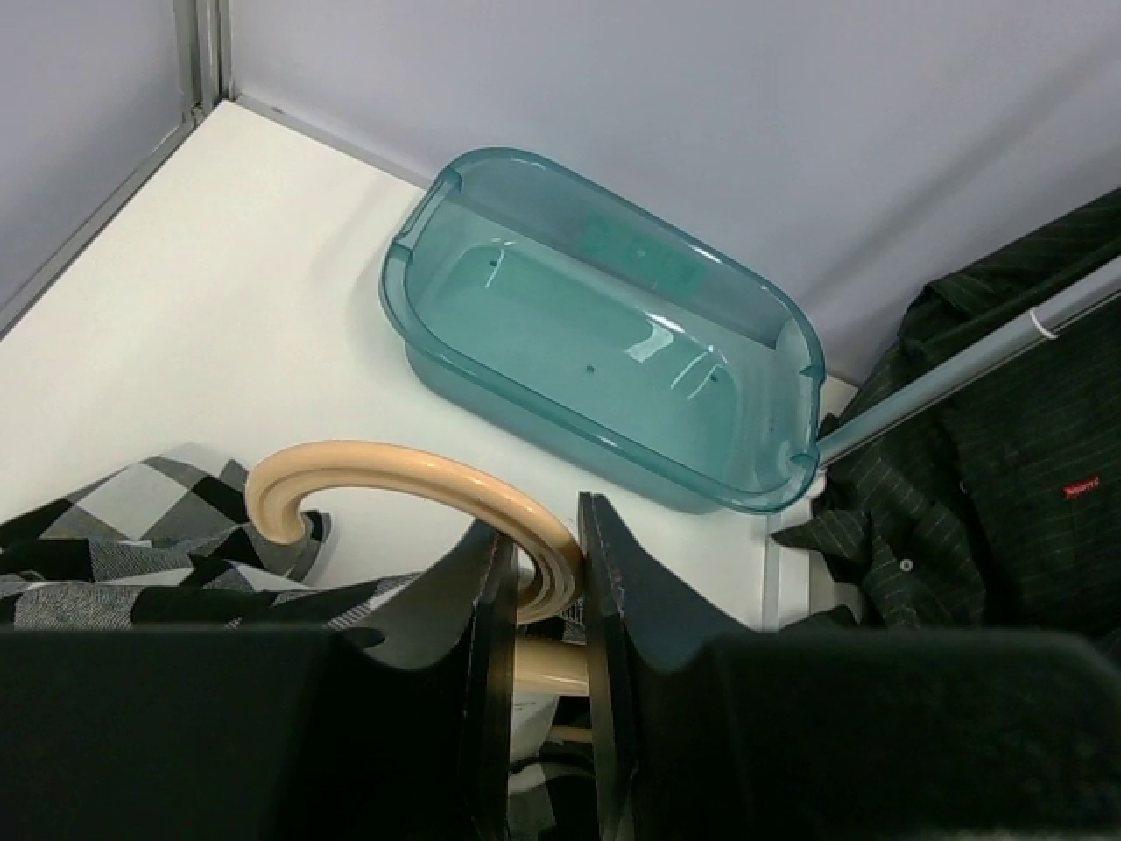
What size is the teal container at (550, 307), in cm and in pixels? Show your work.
Actual span ≈ 36.5 cm
Edges: (401, 229), (814, 443)
Apparent span = sqrt((814 - 401)^2 + (443 - 229)^2) = 465 px
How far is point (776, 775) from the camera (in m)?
0.030
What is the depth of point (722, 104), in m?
0.545
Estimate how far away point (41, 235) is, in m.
0.482
